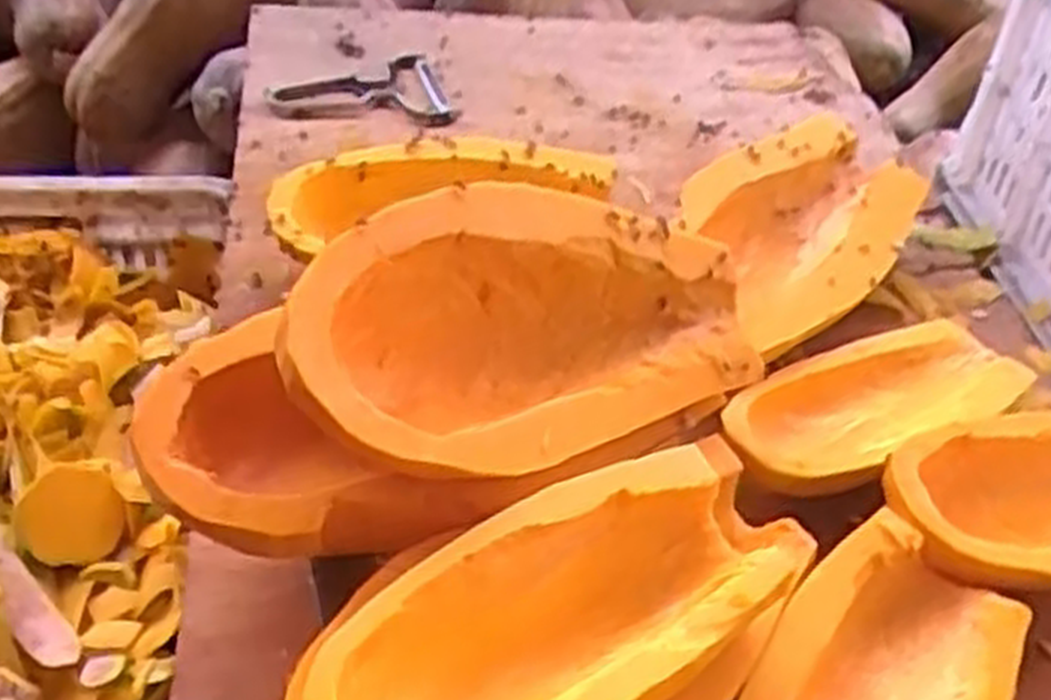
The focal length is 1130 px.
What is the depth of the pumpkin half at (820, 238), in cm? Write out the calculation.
Opposite edges: (737, 303), (930, 183)
True size ~ 15.6 cm
Size in the image = sqrt((930 - 737)**2 + (303 - 183)**2) = 227 px
Depth = focal length * true size / size in the image = 1130 * 15.6 / 227 = 77.7 cm
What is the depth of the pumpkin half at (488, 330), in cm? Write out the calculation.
Opposite edges: (289, 391), (727, 254)
True size ~ 21.7 cm
Size in the image = sqrt((727 - 289)**2 + (391 - 254)**2) = 459 px
Depth = focal length * true size / size in the image = 1130 * 21.7 / 459 = 53.4 cm
